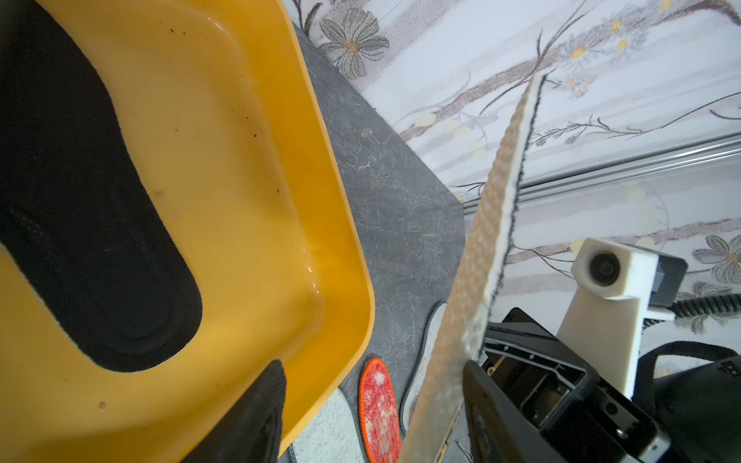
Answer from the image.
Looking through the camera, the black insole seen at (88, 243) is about 0.158 meters away.
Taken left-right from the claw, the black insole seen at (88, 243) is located 0.177 meters left.
